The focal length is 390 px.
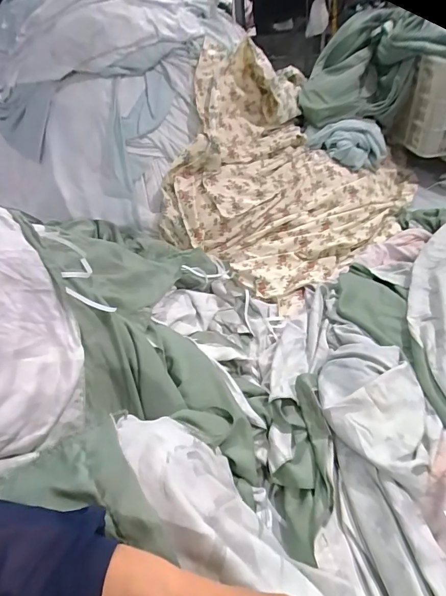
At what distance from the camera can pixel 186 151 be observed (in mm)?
1295

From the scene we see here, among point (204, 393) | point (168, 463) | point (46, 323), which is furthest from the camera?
point (204, 393)

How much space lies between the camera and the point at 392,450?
652 millimetres

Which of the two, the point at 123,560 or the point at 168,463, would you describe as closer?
the point at 123,560

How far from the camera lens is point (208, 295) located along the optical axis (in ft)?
3.483

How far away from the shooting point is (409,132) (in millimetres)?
1642

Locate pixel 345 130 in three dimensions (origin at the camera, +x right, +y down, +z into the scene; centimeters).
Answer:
(49.8, -68.3, 157.2)

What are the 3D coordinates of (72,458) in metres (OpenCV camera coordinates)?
(-0.136, 0.144, 0.348)

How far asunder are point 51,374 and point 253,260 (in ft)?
2.441

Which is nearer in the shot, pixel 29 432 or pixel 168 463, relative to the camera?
pixel 168 463

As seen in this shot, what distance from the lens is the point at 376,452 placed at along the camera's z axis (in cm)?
64.6

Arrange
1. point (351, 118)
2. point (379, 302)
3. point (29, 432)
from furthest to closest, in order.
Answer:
1. point (351, 118)
2. point (379, 302)
3. point (29, 432)

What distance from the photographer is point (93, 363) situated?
69.1 cm

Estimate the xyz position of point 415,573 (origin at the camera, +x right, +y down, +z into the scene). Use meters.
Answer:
(0.276, 0.394, 0.553)

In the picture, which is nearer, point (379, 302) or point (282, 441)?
point (282, 441)

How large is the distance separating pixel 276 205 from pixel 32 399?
3.305ft

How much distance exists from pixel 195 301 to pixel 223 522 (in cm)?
72.1

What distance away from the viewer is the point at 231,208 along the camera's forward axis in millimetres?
1287

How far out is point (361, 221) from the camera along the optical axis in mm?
1322

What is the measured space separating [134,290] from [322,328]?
18.65 inches

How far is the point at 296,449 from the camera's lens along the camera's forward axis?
29.39 inches

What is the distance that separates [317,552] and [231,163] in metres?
1.139

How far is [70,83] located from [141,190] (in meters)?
0.447
